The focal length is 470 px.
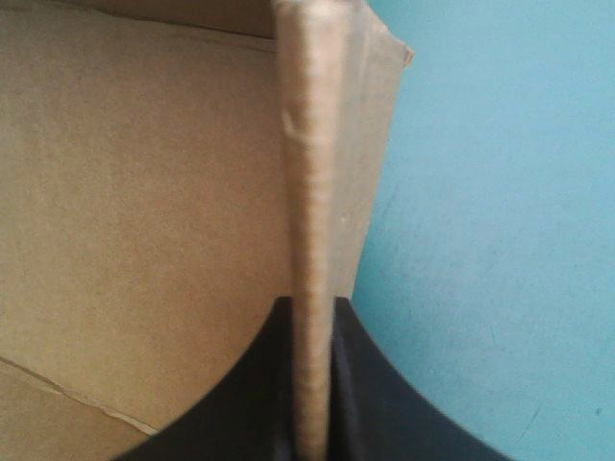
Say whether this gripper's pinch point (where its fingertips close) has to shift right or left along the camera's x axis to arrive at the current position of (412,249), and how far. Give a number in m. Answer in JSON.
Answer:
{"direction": "right", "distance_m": 0.074}

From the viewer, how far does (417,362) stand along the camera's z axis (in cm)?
32.2

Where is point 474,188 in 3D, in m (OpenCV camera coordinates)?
(0.121, -0.014, 0.345)

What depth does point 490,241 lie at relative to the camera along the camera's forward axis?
0.334 m

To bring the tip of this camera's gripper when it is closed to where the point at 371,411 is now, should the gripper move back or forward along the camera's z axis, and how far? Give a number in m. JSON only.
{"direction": "back", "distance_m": 0.050}

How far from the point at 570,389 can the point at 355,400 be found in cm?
29.7

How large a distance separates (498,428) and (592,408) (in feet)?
0.198

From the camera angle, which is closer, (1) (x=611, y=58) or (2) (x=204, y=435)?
(2) (x=204, y=435)

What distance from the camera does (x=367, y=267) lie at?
340 mm

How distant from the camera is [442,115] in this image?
1.186 ft

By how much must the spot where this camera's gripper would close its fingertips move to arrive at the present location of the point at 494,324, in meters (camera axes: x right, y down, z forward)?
(0.125, 0.046, 0.200)

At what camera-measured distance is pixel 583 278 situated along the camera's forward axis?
32.2 cm

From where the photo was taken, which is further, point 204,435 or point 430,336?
point 430,336

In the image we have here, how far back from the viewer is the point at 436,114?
14.26 inches

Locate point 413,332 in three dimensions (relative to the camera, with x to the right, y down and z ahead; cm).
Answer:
(7.3, 8.6, 32.6)

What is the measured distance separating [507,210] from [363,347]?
0.278 meters

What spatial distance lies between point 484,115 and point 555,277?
126 millimetres

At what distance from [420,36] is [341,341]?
1.110 ft

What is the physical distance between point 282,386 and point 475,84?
33.8 centimetres

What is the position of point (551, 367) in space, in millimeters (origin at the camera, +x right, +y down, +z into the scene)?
(159, 104, 313)

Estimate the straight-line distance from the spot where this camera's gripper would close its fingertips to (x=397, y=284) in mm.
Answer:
223

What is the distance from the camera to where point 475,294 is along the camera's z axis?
1.075ft

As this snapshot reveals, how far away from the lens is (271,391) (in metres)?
0.077

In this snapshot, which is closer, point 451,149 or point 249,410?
point 249,410

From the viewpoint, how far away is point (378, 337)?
1.082ft
